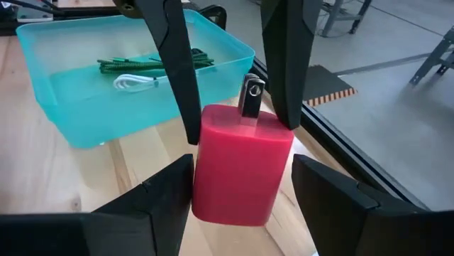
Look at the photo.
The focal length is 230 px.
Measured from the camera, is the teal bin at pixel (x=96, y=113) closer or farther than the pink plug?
Farther
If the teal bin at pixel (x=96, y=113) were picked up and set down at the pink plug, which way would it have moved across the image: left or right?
Right
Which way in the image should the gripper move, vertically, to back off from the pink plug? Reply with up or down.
Down
